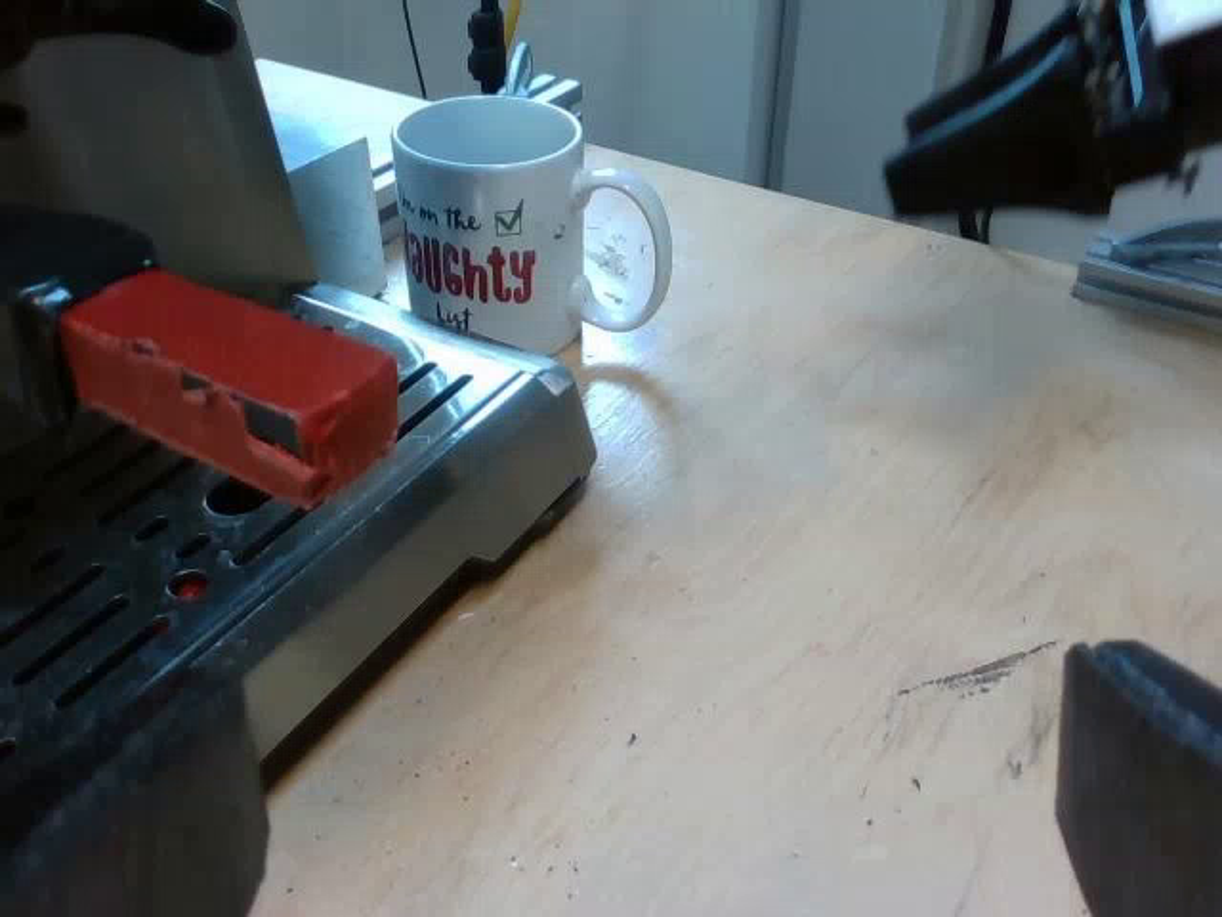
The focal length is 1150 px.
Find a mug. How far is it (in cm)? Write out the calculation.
Position in the image: (501, 214)
Edges: (403, 237), (661, 209)
Size in the image = sqrt((661 - 403)^2 + (237 - 209)^2) = 260 px
True size: about 11.3 cm
Depth = focal length * true size / size in the image = 1150 * 11.3 / 260 = 50.0 cm
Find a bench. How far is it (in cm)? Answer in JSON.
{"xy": [820, 556], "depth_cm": 42.6}
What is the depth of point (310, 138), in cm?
51.9
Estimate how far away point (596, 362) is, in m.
0.530
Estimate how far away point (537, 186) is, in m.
0.475
